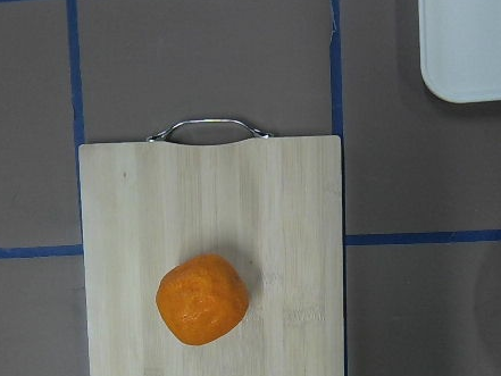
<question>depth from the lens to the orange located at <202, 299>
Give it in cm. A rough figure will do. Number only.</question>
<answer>42</answer>
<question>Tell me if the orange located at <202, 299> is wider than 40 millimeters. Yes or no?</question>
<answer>yes</answer>
